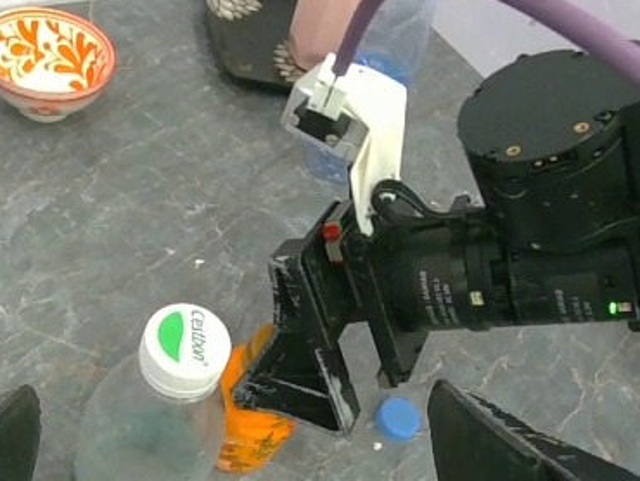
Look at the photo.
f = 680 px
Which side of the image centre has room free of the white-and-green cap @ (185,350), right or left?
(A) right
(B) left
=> (A)
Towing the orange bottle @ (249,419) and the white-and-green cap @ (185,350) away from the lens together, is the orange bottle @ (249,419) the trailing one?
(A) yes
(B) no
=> (B)
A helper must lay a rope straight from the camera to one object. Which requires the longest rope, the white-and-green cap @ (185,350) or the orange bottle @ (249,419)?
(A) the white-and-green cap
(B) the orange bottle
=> (B)
